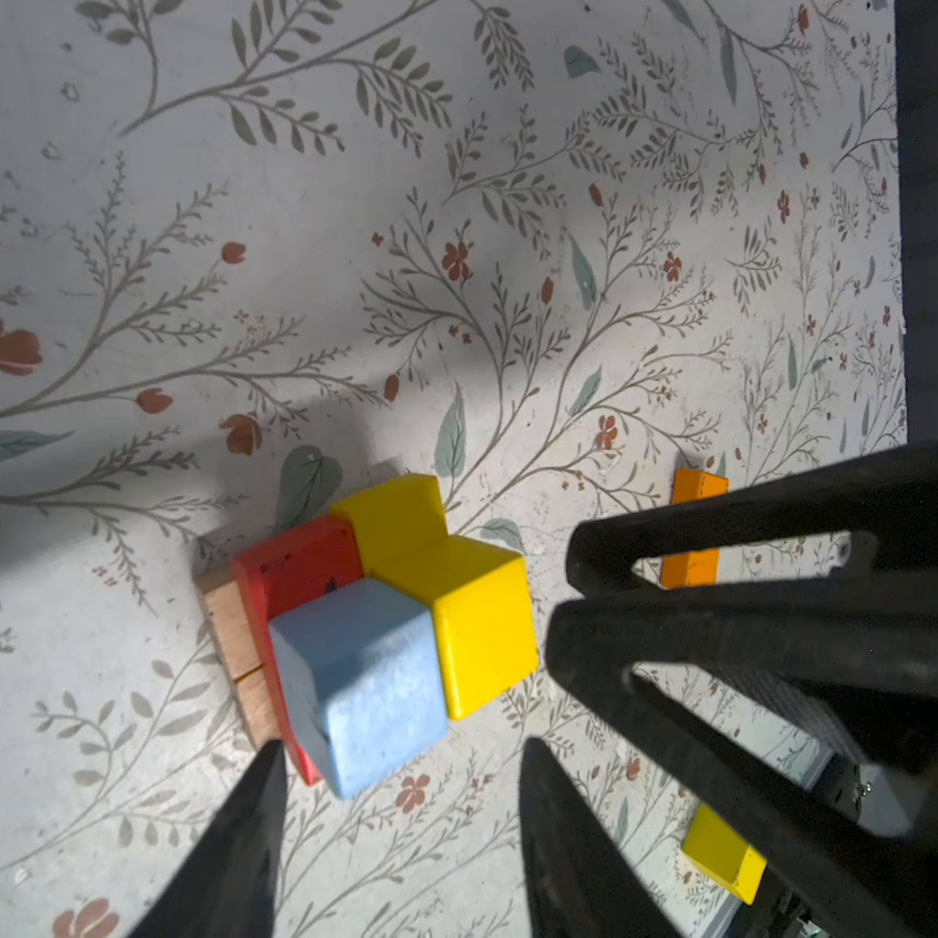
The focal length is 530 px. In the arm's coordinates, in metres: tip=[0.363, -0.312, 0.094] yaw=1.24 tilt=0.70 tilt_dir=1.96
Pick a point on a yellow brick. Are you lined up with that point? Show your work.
Yellow brick: pixel (394, 508)
Spot straight below the gripper: (349, 729)
Error right in the image ≈ 0.029 m
Error up in the image ≈ 0.039 m
Image right, in the arm's axes = (cos(yaw), sin(yaw)) = (cos(1.24), sin(1.24)) = (0.325, 0.946)
Image up, in the arm's axes = (-sin(yaw), cos(yaw)) = (-0.946, 0.325)
Move = error right * image right + error up * image up = 0.029 * (0.325, 0.946) + 0.039 * (-0.946, 0.325) = (-0.027, 0.040) m
Goal = tip + move = (0.363, -0.312) + (-0.027, 0.040) = (0.336, -0.272) m
Length of the move = sqrt((-0.027)^2 + 0.040^2) = 0.048 m
Lined up (within 0.02 m)? 0.048 >= 0.02, so no
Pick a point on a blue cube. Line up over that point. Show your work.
Blue cube: pixel (362, 682)
Spot straight below the gripper: (349, 729)
Error right in the image ≈ 0.003 m
Error up in the image ≈ 0.010 m
Image right, in the arm's axes = (cos(yaw), sin(yaw)) = (cos(1.24), sin(1.24)) = (0.325, 0.946)
Image up, in the arm's axes = (-sin(yaw), cos(yaw)) = (-0.946, 0.325)
Move = error right * image right + error up * image up = 0.003 * (0.325, 0.946) + 0.010 * (-0.946, 0.325) = (-0.008, 0.006) m
Goal = tip + move = (0.363, -0.312) + (-0.008, 0.006) = (0.355, -0.306) m
Length of the move = sqrt((-0.008)^2 + 0.006^2) = 0.010 m
Lined up already (within 0.02 m)? 0.010 < 0.02, so yes
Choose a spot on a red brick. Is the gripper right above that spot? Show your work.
Red brick: pixel (300, 560)
Spot straight below the gripper: (349, 729)
Error right in the image ≈ 0.001 m
Error up in the image ≈ 0.029 m
Image right, in the arm's axes = (cos(yaw), sin(yaw)) = (cos(1.24), sin(1.24)) = (0.325, 0.946)
Image up, in the arm's axes = (-sin(yaw), cos(yaw)) = (-0.946, 0.325)
Move = error right * image right + error up * image up = 0.001 * (0.325, 0.946) + 0.029 * (-0.946, 0.325) = (-0.027, 0.010) m
Goal = tip + move = (0.363, -0.312) + (-0.027, 0.010) = (0.336, -0.302) m
Length of the move = sqrt((-0.027)^2 + 0.010^2) = 0.029 m
Lined up (within 0.02 m)? 0.029 >= 0.02, so no
